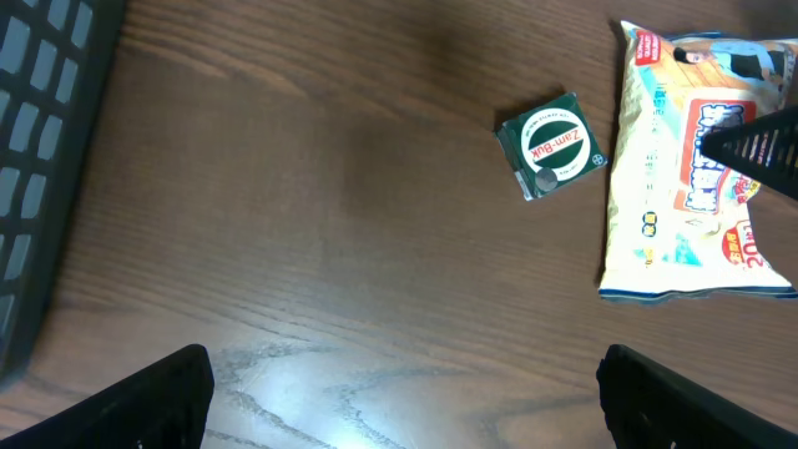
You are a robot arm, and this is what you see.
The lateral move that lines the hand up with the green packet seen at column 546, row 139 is 109 millimetres right.
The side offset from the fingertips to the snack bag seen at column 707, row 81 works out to 221 millimetres right.
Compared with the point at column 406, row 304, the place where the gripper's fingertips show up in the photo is lower.
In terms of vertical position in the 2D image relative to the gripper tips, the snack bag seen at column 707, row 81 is further up.
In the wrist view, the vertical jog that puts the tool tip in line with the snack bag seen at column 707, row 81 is 38 millimetres up.
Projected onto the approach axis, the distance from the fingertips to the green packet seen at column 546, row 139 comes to 233 millimetres.
